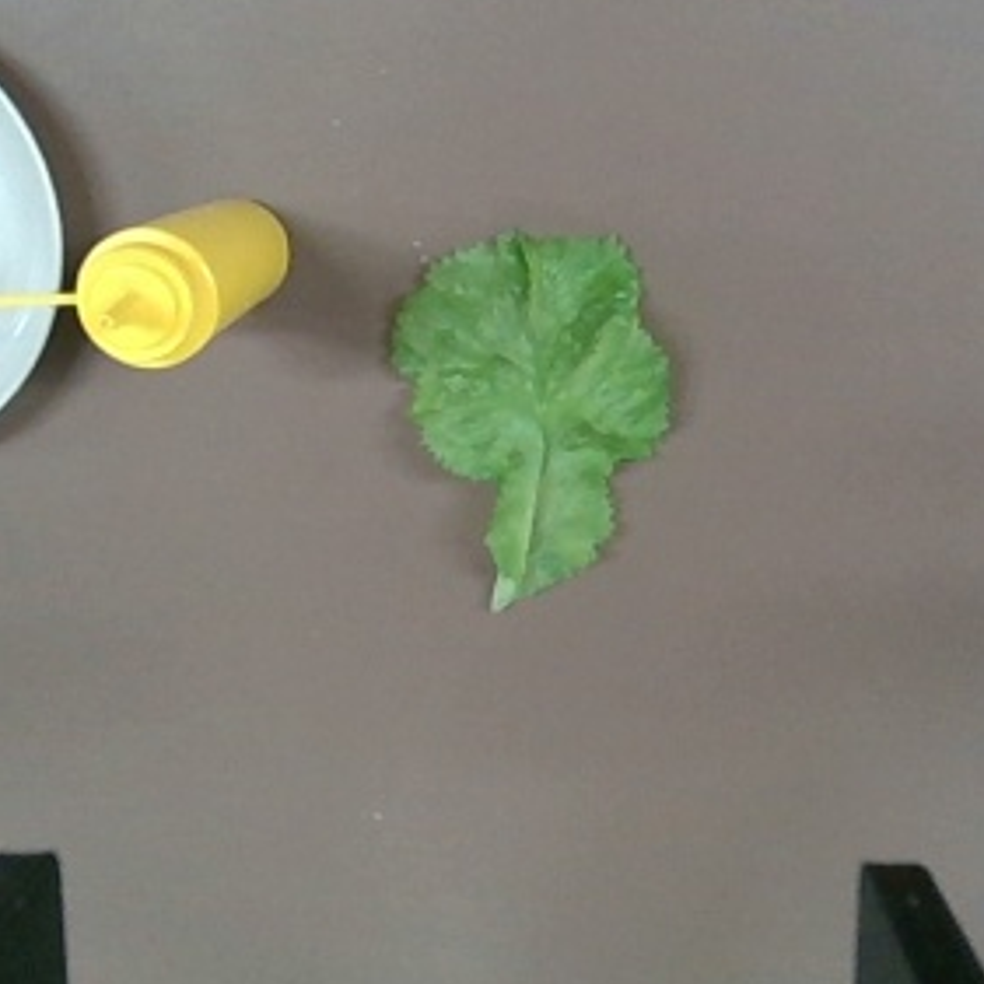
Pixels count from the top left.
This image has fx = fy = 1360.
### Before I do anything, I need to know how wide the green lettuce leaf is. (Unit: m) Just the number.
0.109

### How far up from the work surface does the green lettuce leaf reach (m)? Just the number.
0.021

